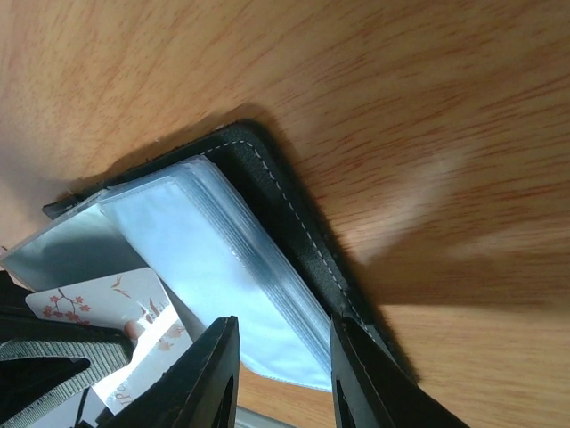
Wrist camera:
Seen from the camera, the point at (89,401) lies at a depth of 21.6 inches.
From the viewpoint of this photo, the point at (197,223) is 3.6 inches away.
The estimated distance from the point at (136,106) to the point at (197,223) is 1.4 inches.
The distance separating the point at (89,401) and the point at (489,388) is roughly 24.9 inches.
